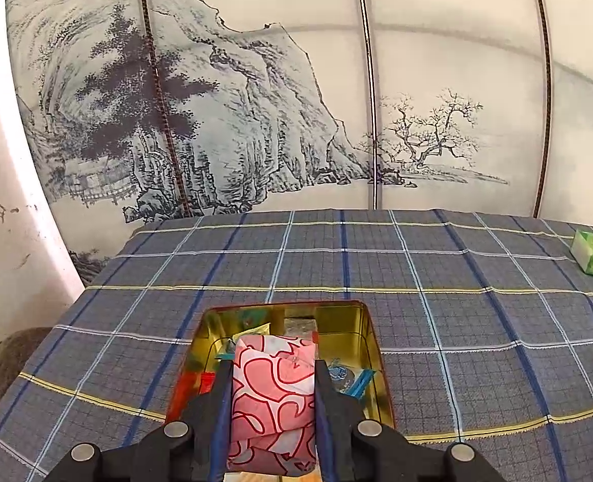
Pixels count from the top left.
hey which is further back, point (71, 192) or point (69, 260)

Point (69, 260).

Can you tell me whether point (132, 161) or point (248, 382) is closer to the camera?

Point (248, 382).

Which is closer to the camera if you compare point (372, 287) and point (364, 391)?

Point (364, 391).

